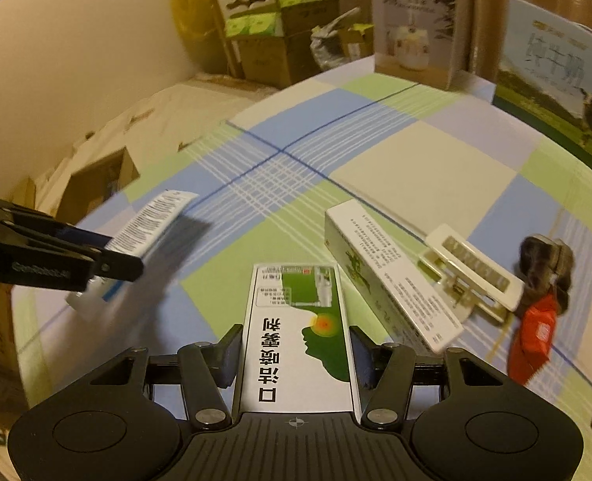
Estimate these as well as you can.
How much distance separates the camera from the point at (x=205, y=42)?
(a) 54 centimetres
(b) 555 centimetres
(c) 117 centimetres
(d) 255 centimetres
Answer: (c) 117 centimetres
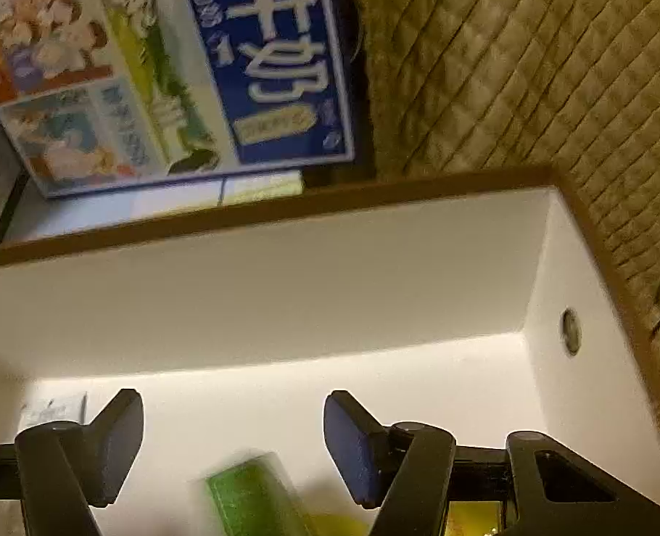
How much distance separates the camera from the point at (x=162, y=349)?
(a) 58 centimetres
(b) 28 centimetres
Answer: (b) 28 centimetres
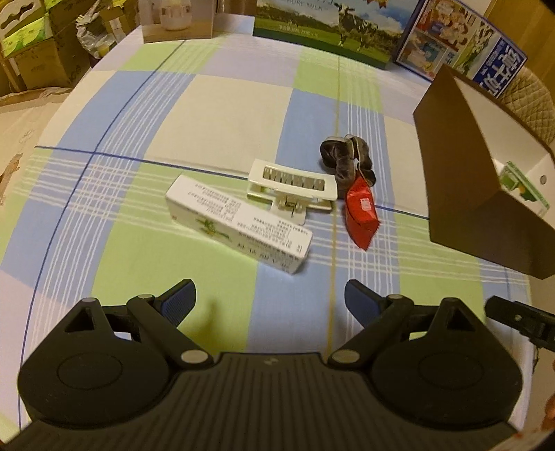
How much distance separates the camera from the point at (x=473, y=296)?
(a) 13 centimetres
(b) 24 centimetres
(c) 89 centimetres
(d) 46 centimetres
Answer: (b) 24 centimetres
